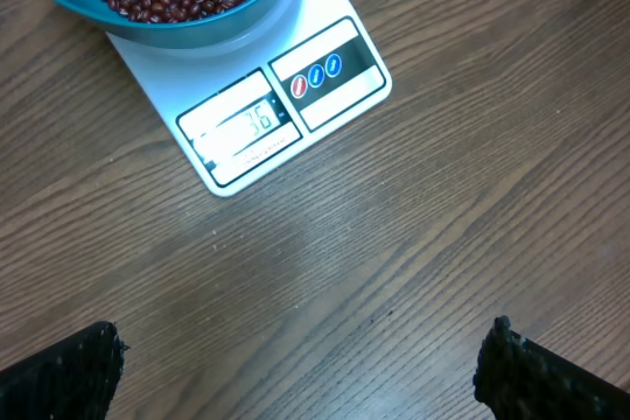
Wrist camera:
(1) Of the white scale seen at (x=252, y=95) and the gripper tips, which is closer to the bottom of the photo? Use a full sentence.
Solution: The gripper tips are nearer the bottom of the photo than the white scale seen at (x=252, y=95).
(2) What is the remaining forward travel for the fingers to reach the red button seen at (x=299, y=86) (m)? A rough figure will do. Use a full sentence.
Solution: Only counting the approach direction, the red button seen at (x=299, y=86) is forward of the fingertip plane by 0.20 metres.
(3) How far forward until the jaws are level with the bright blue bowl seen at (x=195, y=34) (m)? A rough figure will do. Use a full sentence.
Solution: Along the tool axis, the bright blue bowl seen at (x=195, y=34) sits beyond the tool tip by 0.15 metres.
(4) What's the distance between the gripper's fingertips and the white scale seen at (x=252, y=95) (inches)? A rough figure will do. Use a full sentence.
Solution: The distance from the fingertips to the white scale seen at (x=252, y=95) is 8 inches.
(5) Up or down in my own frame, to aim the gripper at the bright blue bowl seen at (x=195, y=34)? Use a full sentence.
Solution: In the end effector's frame, pointing straight at the bright blue bowl seen at (x=195, y=34) requires the gripper to move up.
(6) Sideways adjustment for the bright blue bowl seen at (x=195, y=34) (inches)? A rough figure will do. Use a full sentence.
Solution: Relative to the jaws, the side-to-side position of the bright blue bowl seen at (x=195, y=34) is 2 inches to the left.
